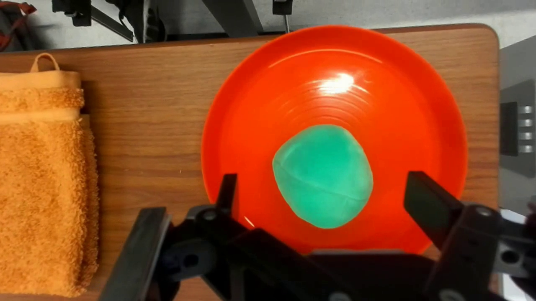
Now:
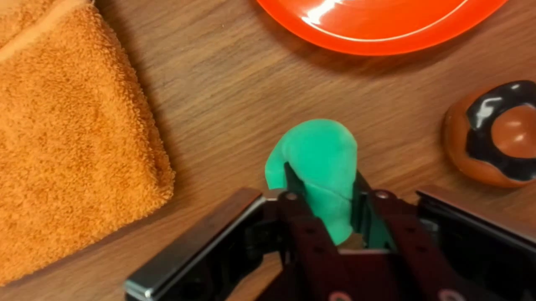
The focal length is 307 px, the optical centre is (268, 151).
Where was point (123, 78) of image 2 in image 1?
[81, 189]
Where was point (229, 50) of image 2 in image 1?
[178, 192]
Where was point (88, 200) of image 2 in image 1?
[20, 265]
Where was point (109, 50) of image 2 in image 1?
[78, 164]
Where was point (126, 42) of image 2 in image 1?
[101, 146]
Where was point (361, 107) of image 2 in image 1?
hidden
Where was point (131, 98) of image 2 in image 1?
[82, 206]
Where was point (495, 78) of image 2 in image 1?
out of view
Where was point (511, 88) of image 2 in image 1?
out of view
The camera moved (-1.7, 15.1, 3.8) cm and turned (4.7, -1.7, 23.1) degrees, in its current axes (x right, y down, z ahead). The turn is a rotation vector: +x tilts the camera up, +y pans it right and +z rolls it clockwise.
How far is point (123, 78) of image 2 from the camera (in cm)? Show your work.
In image 1: (81, 189)
Lens distortion: small
Corrected for the turn = (81, 189) rotated by (-4.7, 1.7, -23.1) degrees = (124, 283)
Disparity in y = 283 − 78 = 205 px
Pixels from centre = 283 − 151 = 132 px
Depth = (focal length × move down − pixels from centre × move ahead) / disparity = (307 × 15.1 − 132 × 3.8) / 205 = (4635.7 − 501.6) / 205 = 4134.1 / 205 = 20.2 cm
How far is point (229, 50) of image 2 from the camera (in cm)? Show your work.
In image 1: (178, 192)
Lens distortion: small
Corrected for the turn = (178, 192) rotated by (-4.7, 1.7, -23.1) degrees = (215, 248)
Disparity in y = 248 − 50 = 198 px
Pixels from centre = 248 − 151 = 97 px
Depth = (focal length × move down − pixels from centre × move ahead) / disparity = (307 × 15.1 − 97 × 3.8) / 198 = (4635.7 − 368.6) / 198 = 4267.1 / 198 = 21.6 cm
